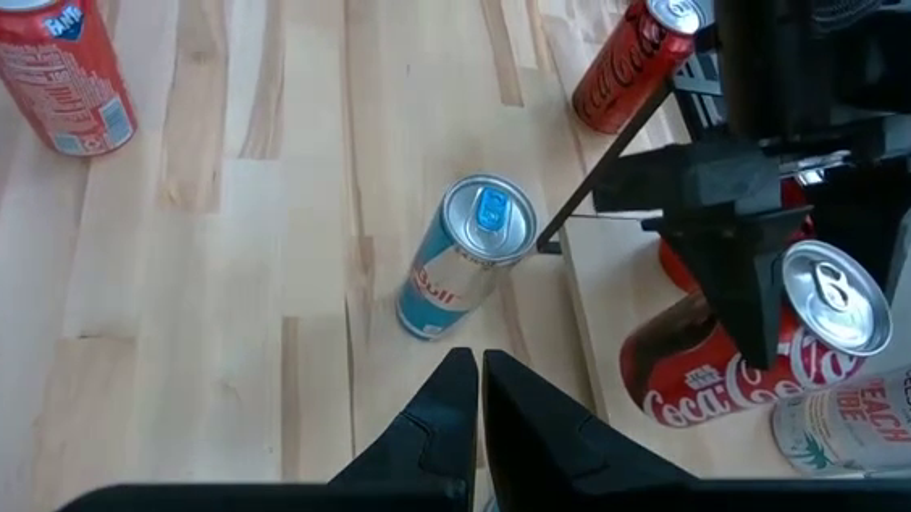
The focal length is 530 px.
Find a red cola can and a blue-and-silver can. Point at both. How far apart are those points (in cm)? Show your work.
Red cola can: at (42, 37), depth ≈ 27.9 cm
Blue-and-silver can: at (480, 236), depth ≈ 26.6 cm
Gap in the image plane ≈ 25.7 cm
Depth gap = 27.9 - 26.6 = 1.3 cm
Straight-line distance = √(gap in the image plane² + depth gap²) = √(25.7² + 1.3²) = 25.7 cm
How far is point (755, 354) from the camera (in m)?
0.223
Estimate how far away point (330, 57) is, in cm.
46.4
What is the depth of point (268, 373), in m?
0.341
